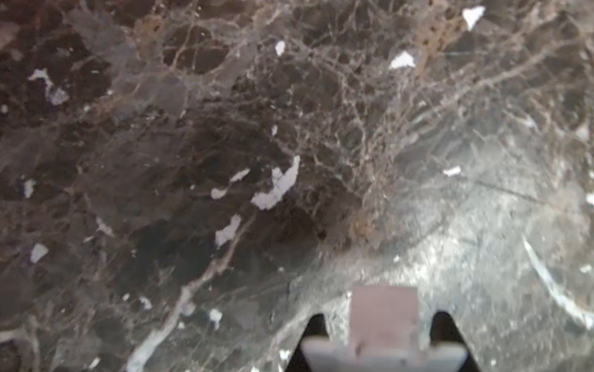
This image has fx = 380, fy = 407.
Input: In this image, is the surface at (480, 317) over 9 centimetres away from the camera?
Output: yes
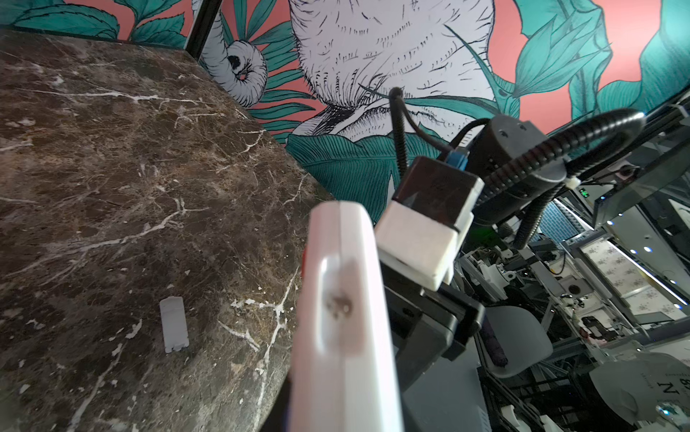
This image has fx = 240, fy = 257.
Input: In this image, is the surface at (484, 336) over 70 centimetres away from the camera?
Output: yes
